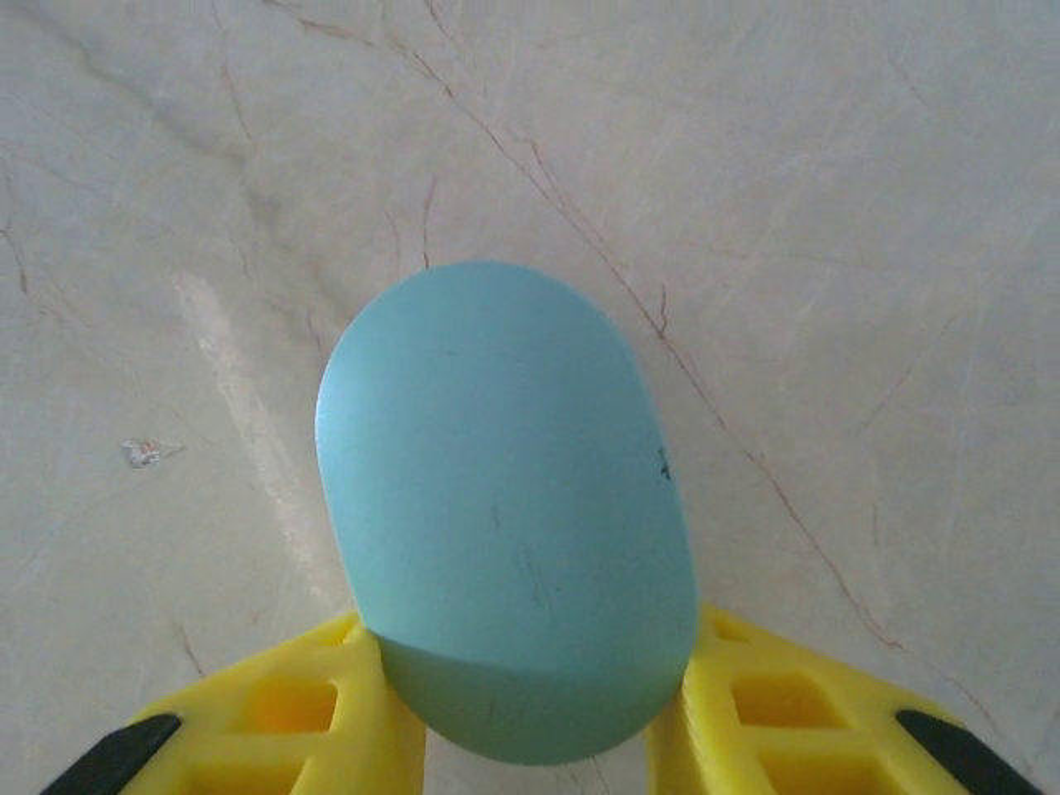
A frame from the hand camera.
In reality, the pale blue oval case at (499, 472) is 1.5 inches wide.
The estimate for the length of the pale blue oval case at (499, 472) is 2.3 inches.
